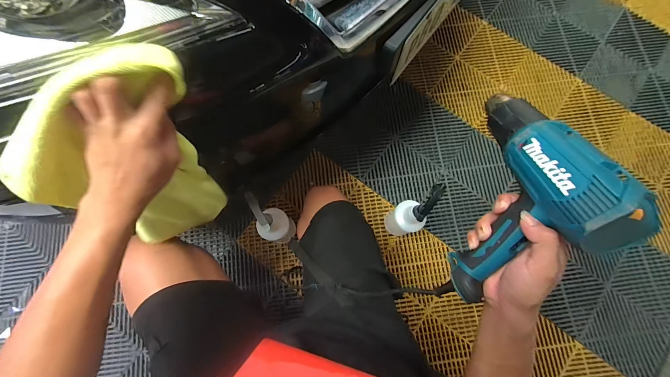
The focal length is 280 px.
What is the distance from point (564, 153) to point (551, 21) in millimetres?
1133

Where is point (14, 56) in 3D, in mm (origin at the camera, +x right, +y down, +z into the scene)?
(-346, -142, 306)

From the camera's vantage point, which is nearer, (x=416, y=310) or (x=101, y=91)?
(x=101, y=91)

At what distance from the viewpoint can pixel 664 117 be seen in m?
1.034

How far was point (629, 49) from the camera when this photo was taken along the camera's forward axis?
1.069 m

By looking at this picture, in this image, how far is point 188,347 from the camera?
483 millimetres

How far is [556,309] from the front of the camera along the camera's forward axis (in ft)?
2.794

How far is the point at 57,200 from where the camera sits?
339 mm

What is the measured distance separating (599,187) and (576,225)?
0.125ft

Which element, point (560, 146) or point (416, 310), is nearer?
point (560, 146)

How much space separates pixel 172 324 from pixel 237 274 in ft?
1.283

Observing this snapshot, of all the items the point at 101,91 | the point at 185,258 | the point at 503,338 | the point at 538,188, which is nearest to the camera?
the point at 101,91

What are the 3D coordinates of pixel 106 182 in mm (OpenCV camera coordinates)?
(-249, -6, 310)

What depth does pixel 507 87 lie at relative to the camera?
1027 mm

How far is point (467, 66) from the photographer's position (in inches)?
41.16

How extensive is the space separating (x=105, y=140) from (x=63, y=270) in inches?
5.55

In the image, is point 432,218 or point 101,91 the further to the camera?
point 432,218

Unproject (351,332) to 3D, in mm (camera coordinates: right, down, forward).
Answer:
(28, 250, 494)

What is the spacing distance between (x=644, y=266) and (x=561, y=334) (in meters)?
0.343

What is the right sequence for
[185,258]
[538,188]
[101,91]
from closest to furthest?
[101,91]
[538,188]
[185,258]

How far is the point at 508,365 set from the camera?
0.337m

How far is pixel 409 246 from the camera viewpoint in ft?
2.928

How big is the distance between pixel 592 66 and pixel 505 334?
1.191m
